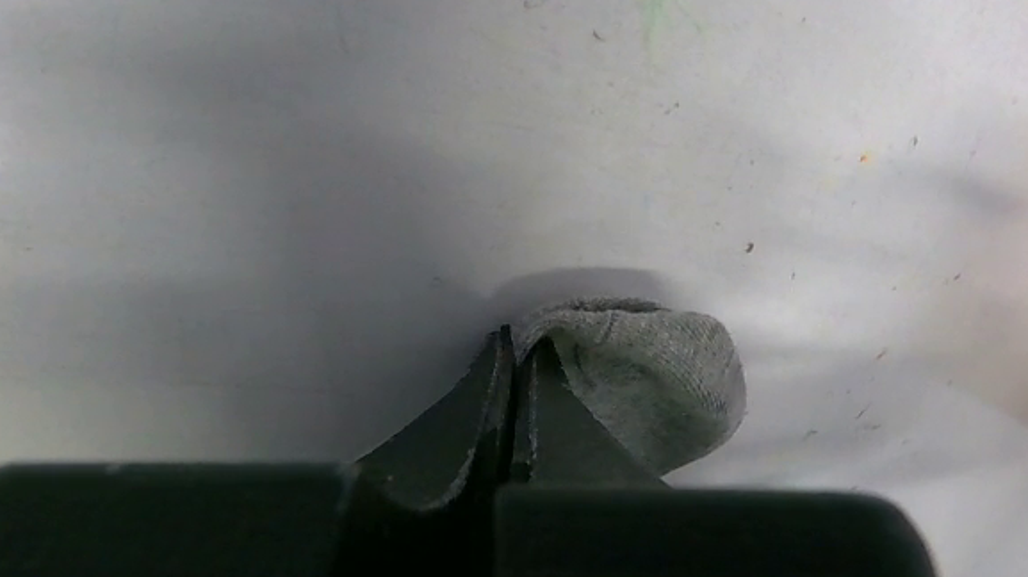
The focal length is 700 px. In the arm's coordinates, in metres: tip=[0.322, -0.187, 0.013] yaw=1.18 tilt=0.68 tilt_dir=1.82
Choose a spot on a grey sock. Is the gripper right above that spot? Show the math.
Grey sock: at (654, 369)
Going straight down, the gripper lands at: (509, 335)
Error right in the picture ≈ 0.031 m
Error up in the picture ≈ -0.011 m
Picture right, in the arm's axes = (cos(yaw), sin(yaw)) = (cos(1.18), sin(1.18)) = (0.381, 0.925)
Picture up, in the arm's axes = (-sin(yaw), cos(yaw)) = (-0.925, 0.381)
Move = error right * picture right + error up * picture up = 0.031 * (0.381, 0.925) + (-0.011) * (-0.925, 0.381) = (0.022, 0.024) m
New position = tip + move = (0.322, -0.187) + (0.022, 0.024) = (0.344, -0.163) m
Length of the move = sqrt(0.022^2 + 0.024^2) = 0.033 m
Lined up (within 0.02 m)? 0.033 >= 0.02, so no
